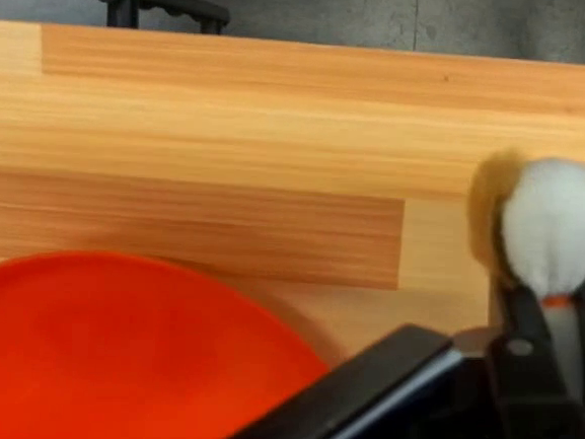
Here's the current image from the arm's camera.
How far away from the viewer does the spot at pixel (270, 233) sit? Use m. 0.248m
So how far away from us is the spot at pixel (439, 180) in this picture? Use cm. 23.2cm
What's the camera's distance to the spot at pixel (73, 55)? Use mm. 250mm
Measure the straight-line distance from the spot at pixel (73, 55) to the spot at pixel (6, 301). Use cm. 8.5cm
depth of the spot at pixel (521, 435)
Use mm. 92mm
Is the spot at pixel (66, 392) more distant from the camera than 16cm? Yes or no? yes
